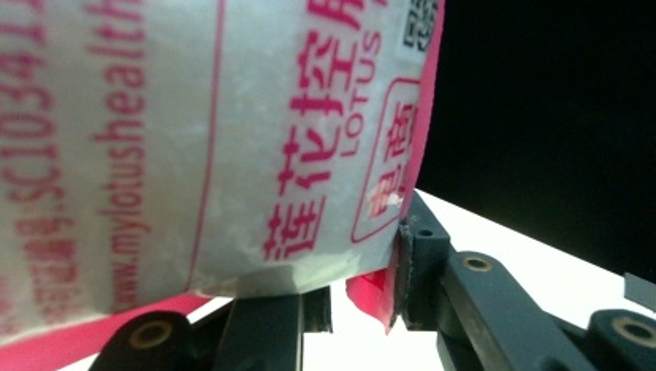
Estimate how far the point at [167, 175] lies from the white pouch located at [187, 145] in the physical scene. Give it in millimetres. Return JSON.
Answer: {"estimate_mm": 5}
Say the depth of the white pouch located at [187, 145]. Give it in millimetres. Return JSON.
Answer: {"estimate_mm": 44}
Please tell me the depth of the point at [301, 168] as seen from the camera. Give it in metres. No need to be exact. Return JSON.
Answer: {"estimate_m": 0.05}
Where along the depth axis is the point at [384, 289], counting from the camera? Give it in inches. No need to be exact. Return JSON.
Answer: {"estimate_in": 3}
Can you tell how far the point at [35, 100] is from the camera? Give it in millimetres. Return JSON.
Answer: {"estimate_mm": 37}
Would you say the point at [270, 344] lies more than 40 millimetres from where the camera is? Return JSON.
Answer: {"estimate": true}
